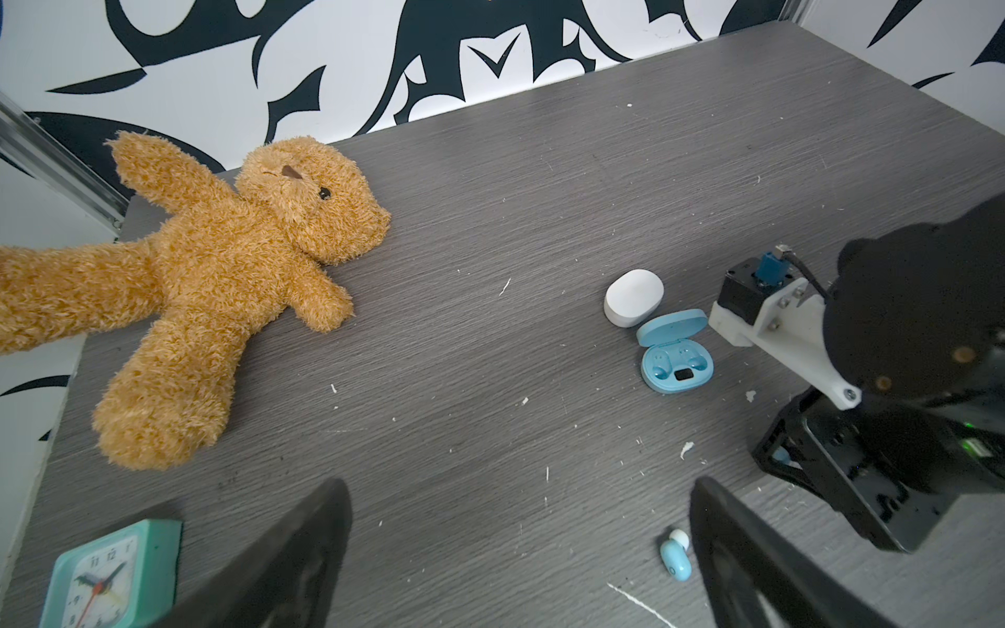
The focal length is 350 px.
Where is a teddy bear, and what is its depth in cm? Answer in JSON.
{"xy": [228, 262], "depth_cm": 31.3}
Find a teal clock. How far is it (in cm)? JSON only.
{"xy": [113, 576], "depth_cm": 23.8}
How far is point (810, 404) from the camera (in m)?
0.208
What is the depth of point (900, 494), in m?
0.173
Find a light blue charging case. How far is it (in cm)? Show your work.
Position in the image: (678, 369)
Edge pixels: (670, 314), (680, 391)
Apparent size = sqrt((680 - 670)^2 + (391 - 314)^2) = 78 px
True size ≈ 6.2 cm
Distance from the camera = focal length * true size / apparent size = 350 * 6.2 / 78 = 27.8 cm
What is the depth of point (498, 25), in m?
0.537
